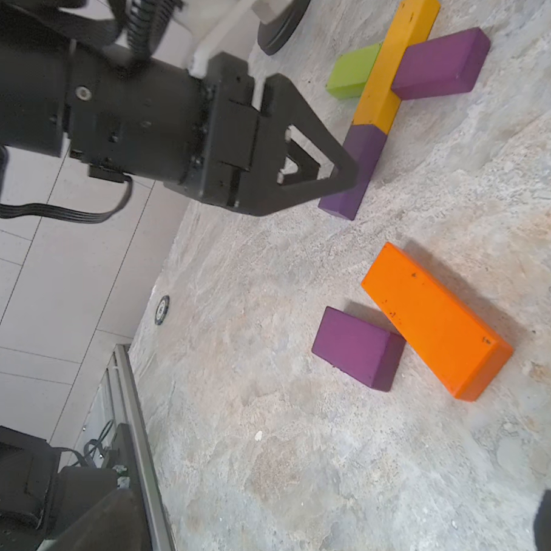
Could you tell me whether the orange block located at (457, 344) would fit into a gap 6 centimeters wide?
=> Yes.
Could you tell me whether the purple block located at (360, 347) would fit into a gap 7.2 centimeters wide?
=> Yes.
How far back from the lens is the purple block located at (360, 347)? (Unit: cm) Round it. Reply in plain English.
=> The distance from the camera to the purple block located at (360, 347) is 23 centimeters.
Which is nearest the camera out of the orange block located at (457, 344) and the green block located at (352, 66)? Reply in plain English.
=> Out of the orange block located at (457, 344) and the green block located at (352, 66), closest to the camera is the orange block.
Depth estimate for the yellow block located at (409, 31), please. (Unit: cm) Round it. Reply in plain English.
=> The distance between the lens and the yellow block located at (409, 31) is 28 centimeters.
